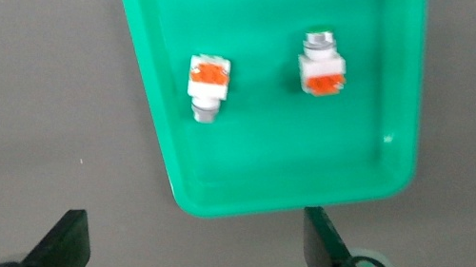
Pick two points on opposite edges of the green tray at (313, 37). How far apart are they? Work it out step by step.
Real span ≈ 26.3 cm
Edge pixels: (141, 69), (424, 18)
Apparent span = √((424 − 141)² + (69 − 18)²) = 288 px
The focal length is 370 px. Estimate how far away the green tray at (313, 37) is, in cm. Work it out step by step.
Distance from the camera = focal length × real span / apparent span = 370 × 26.3 / 288 = 33.8 cm
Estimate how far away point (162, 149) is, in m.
0.390
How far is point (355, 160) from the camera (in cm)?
42.3
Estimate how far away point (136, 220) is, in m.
0.468
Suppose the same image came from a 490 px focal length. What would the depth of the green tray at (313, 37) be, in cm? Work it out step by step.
Distance from the camera = focal length × real span / apparent span = 490 × 26.3 / 288 = 44.7 cm
